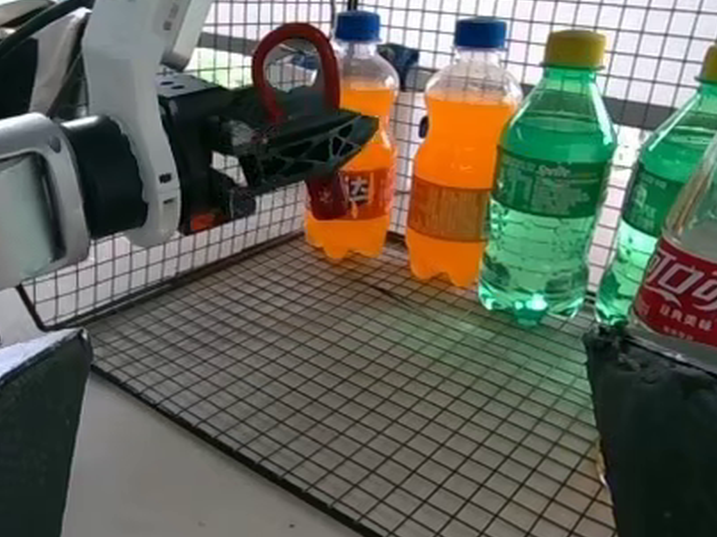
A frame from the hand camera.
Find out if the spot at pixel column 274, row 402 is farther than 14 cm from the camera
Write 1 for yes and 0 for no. 1
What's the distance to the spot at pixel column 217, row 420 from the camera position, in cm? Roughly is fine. Roughly 31 cm from the viewpoint.
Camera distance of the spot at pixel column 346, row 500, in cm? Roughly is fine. It's about 27 cm away.
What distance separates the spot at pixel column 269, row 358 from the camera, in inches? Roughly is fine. Looks like 14 in.
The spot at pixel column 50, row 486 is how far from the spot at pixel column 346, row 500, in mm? Looks like 207 mm.
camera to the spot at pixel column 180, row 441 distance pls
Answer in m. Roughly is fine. Approximately 0.30 m.
